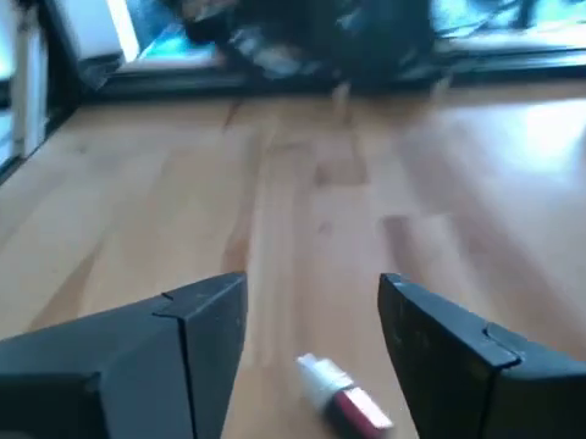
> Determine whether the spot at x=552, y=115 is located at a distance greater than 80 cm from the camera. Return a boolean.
False
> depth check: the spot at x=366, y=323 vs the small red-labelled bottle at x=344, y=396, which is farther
The spot at x=366, y=323
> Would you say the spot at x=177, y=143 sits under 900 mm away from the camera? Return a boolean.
True
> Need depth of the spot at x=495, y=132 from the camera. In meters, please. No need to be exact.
0.37 m
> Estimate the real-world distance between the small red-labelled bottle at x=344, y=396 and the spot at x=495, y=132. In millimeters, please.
298 mm
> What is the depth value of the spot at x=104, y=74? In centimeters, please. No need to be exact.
46 cm
